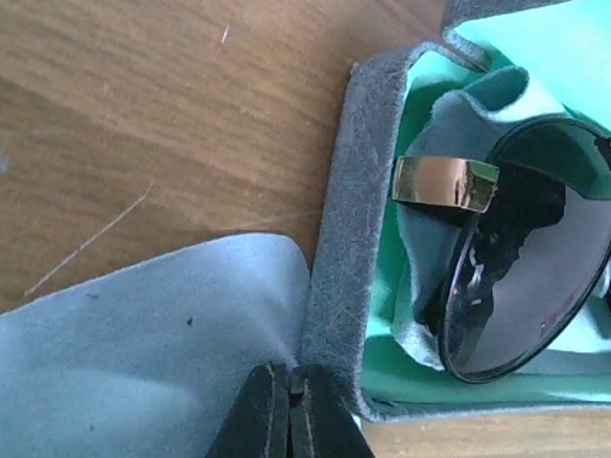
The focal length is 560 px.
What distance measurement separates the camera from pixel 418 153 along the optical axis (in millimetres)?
101

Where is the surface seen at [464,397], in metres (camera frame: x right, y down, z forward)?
(0.031, 0.033, 0.113)

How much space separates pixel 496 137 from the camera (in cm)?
10.0

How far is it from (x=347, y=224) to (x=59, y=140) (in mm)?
47

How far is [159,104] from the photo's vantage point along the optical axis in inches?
3.29

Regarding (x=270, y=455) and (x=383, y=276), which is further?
(x=383, y=276)

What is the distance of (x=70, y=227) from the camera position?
7.6 cm

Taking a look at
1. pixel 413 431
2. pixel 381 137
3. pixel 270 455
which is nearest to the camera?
pixel 270 455

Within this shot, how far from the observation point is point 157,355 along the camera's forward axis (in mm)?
84

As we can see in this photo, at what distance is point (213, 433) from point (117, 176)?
0.04 m

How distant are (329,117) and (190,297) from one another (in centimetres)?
4.3

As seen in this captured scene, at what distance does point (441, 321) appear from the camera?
9.8 cm

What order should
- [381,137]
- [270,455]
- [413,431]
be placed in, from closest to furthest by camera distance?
[270,455] < [381,137] < [413,431]

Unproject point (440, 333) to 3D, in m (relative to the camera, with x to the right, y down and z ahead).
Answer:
(0.023, 0.018, 0.098)

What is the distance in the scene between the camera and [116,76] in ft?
0.26

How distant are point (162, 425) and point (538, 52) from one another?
0.08 metres

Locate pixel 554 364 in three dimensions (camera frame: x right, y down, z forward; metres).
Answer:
(0.065, 0.035, 0.150)

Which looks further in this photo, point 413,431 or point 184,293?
point 413,431

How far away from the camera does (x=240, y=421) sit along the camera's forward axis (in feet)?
0.24

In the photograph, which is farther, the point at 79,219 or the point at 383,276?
the point at 383,276

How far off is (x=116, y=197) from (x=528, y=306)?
79 mm

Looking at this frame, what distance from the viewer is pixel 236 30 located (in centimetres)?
9.1

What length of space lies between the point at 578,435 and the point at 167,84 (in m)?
0.17
